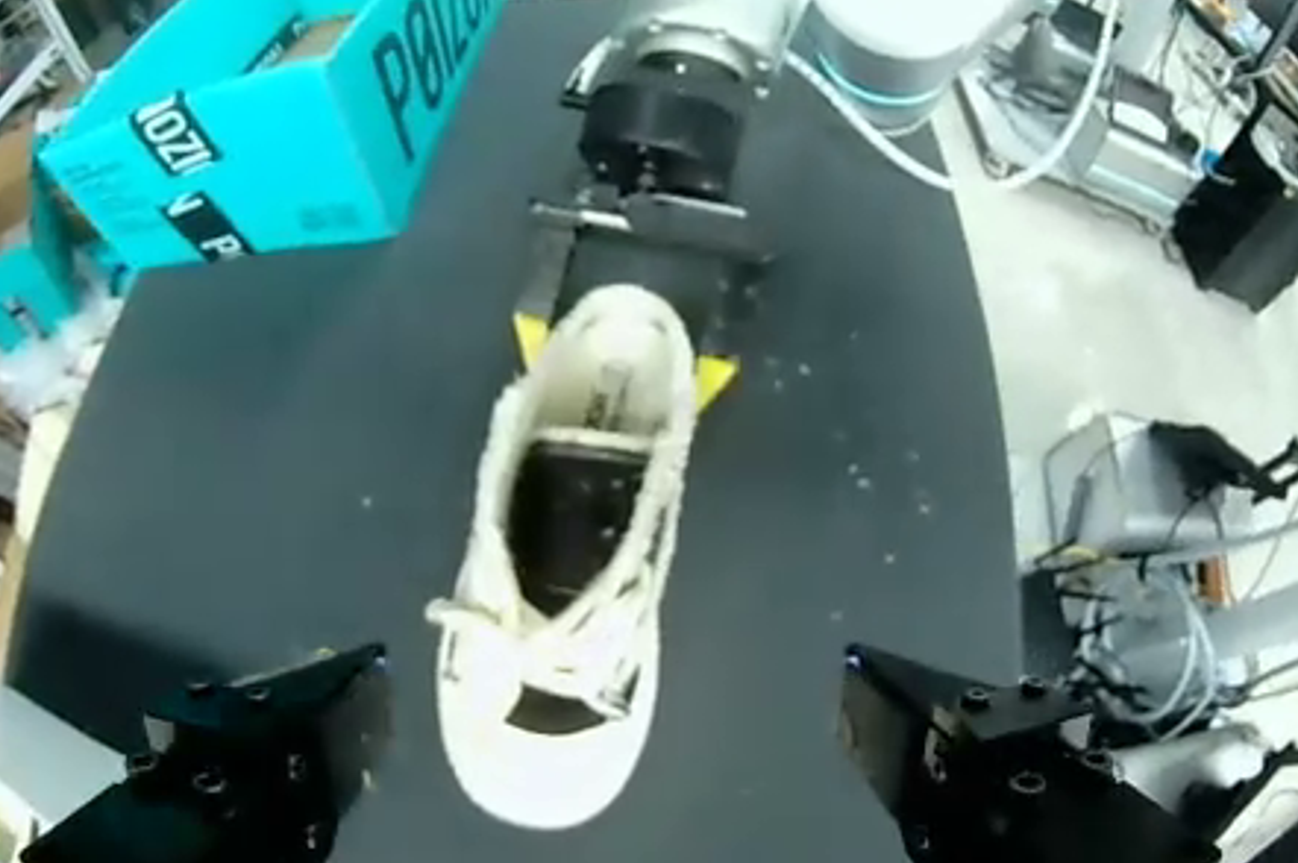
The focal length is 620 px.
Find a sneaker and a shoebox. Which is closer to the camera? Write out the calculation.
Sneaker: at (553, 614), depth: about 23.8 cm
Shoebox: at (274, 118), depth: about 29.6 cm
Comparison: 23.8 < 29.6
Answer: sneaker
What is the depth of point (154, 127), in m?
0.283
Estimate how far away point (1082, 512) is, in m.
0.842
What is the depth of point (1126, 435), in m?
0.776
